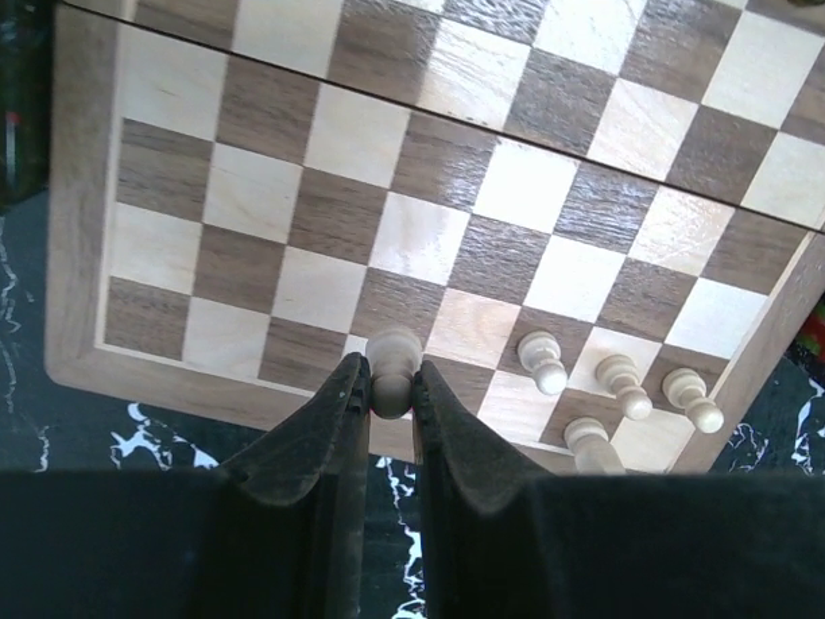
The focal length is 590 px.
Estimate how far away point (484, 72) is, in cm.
18.9
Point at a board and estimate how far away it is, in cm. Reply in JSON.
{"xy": [289, 215], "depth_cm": 20.7}
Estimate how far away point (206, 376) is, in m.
0.235
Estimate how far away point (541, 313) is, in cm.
22.6
